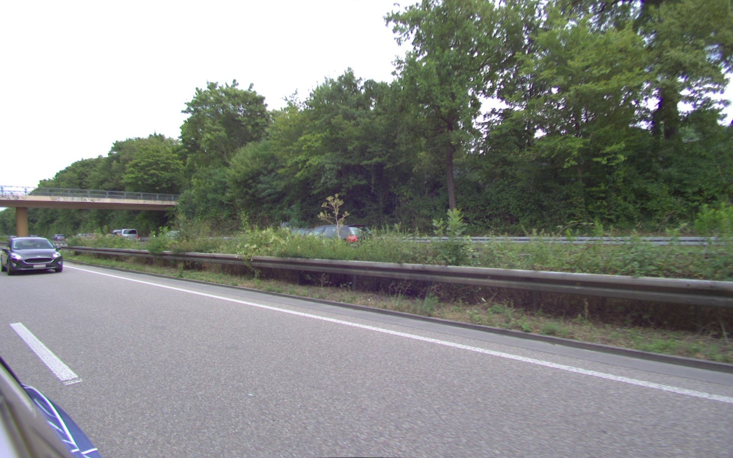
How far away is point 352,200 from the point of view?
109 ft

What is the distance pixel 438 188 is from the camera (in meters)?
32.5

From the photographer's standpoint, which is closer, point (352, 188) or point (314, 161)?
point (314, 161)

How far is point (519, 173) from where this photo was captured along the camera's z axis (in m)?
22.8

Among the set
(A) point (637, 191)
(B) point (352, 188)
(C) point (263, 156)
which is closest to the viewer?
(A) point (637, 191)

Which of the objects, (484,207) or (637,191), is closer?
(637,191)

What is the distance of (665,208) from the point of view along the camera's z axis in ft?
64.6

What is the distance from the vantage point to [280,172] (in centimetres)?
3818

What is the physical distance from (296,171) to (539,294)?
99.7ft

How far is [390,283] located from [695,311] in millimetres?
4960

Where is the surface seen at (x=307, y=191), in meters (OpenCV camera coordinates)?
(-5.31, -3.54, 37.98)

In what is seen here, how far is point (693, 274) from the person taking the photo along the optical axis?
16.3ft

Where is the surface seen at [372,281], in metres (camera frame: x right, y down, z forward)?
(0.26, 1.21, 8.85)

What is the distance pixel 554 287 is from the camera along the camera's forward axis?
565 centimetres

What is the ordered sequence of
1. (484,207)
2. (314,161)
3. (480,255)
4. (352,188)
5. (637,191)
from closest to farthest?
1. (480,255)
2. (637,191)
3. (484,207)
4. (314,161)
5. (352,188)

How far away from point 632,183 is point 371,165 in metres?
16.8

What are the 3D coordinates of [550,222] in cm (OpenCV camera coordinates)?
(1094, -31, 2199)

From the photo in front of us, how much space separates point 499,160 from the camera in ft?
80.6

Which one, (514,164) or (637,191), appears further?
(514,164)

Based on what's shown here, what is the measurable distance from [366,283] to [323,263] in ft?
3.77

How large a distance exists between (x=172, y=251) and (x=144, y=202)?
47.0 metres

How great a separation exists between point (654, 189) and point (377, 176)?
17003mm

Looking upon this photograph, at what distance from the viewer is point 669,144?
2013 cm
